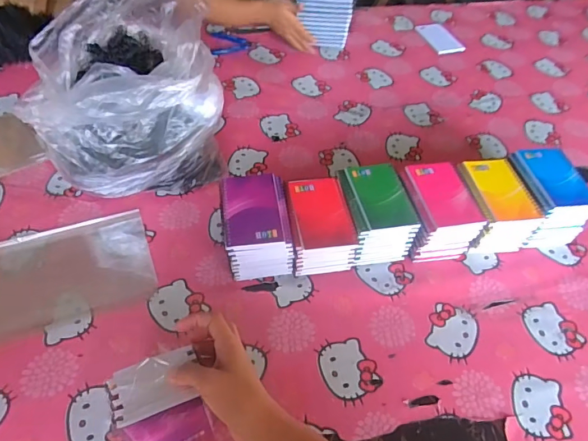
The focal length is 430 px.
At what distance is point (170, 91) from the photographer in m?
0.580

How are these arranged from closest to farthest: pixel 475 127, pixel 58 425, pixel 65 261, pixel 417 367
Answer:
pixel 58 425
pixel 417 367
pixel 65 261
pixel 475 127

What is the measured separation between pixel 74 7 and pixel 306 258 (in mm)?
517

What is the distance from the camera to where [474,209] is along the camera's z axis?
2.171 feet

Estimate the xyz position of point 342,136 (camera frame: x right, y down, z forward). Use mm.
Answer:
(101, -175, 898)

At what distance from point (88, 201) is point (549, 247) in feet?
2.607

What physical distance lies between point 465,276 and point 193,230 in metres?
0.451

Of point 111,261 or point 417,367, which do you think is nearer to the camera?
point 417,367

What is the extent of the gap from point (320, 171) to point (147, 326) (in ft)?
1.368

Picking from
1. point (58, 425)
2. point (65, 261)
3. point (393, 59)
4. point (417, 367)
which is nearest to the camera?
point (58, 425)

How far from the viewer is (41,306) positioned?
61.7 centimetres

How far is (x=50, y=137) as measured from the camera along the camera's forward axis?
64.0 centimetres

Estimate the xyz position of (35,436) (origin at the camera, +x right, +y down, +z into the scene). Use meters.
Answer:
(-0.309, 0.258, 0.515)

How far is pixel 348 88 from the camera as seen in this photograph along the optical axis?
1.015m

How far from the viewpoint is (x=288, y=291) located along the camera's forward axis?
65.5 cm

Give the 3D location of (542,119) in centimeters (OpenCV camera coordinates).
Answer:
(56.9, -23.2, 98.9)

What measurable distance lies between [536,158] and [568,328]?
0.913 ft

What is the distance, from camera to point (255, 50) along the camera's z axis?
3.571 ft

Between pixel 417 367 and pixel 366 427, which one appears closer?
pixel 366 427

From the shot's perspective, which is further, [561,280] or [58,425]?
[561,280]

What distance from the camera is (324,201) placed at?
65.9cm

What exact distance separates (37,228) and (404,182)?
604 mm

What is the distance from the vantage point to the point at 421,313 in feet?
2.133
